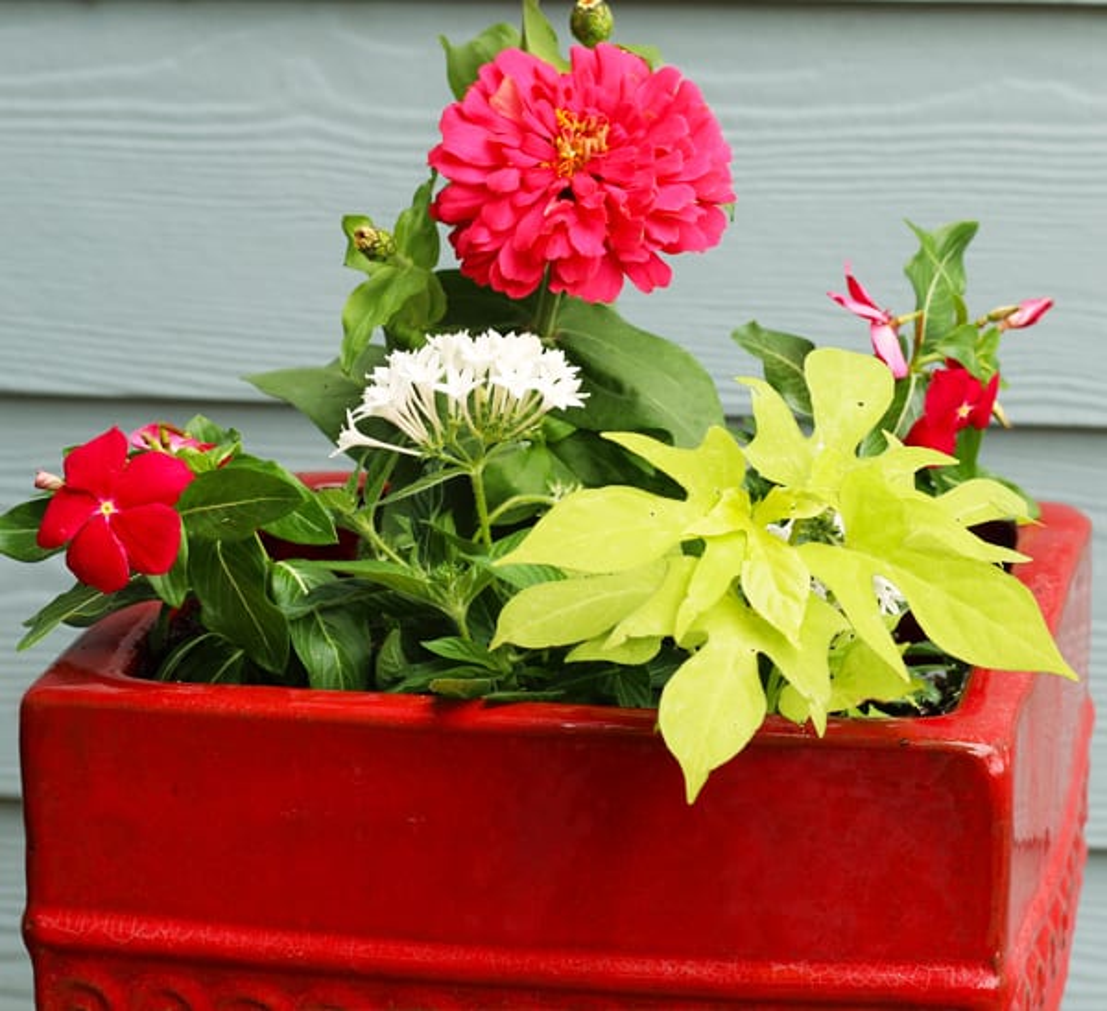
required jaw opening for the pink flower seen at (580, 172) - 10 centimeters
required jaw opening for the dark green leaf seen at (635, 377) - 4 centimeters
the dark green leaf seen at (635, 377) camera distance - 96 centimeters
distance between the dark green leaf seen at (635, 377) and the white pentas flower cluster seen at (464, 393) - 12 centimeters
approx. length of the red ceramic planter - 32 centimeters
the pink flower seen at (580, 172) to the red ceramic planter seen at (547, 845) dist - 23 centimeters
